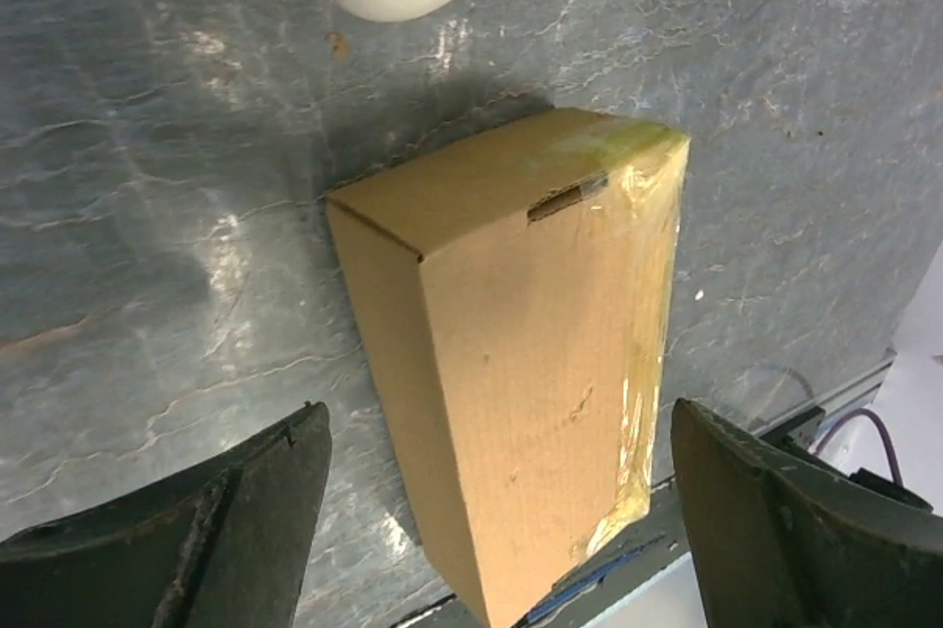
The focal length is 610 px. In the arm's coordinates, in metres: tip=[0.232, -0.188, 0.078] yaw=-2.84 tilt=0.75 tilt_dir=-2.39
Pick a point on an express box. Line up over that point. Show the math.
Express box: pixel (530, 356)
Spot straight below the gripper: (452, 385)
Gap right in the image: about 0.028 m
Gap up in the image: about -0.002 m
Image right, in the arm's axes = (cos(yaw), sin(yaw)) = (cos(-2.84), sin(-2.84)) = (-0.955, -0.297)
Image up, in the arm's axes = (-sin(yaw), cos(yaw)) = (0.297, -0.955)
Move = gap right * image right + gap up * image up = 0.028 * (-0.955, -0.297) + (-0.002) * (0.297, -0.955) = (-0.027, -0.006) m
New position = tip + move = (0.232, -0.188) + (-0.027, -0.006) = (0.205, -0.194) m
Length of the move = sqrt((-0.027)^2 + (-0.006)^2) = 0.028 m
Lined up before moving (within 0.02 m)? 0.028 >= 0.02, so no
